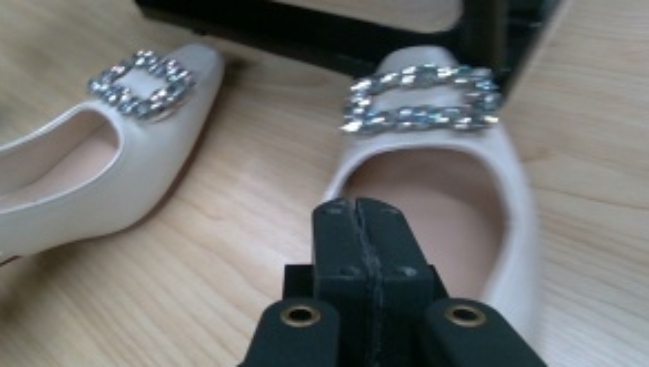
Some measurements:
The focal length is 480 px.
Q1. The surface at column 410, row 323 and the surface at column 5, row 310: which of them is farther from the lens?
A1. Probably the surface at column 5, row 310.

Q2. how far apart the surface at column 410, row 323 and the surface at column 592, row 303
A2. My estimate is 5.0 in.

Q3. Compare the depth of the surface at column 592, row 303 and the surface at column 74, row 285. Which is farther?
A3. Farther: the surface at column 74, row 285

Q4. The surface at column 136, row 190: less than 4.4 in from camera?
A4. nope

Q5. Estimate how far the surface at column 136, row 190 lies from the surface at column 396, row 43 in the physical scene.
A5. ~5.8 in

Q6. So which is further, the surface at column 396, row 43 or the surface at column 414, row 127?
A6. I'd go with the surface at column 396, row 43.

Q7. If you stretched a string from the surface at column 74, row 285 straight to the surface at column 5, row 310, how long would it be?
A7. 1.8 in or so.

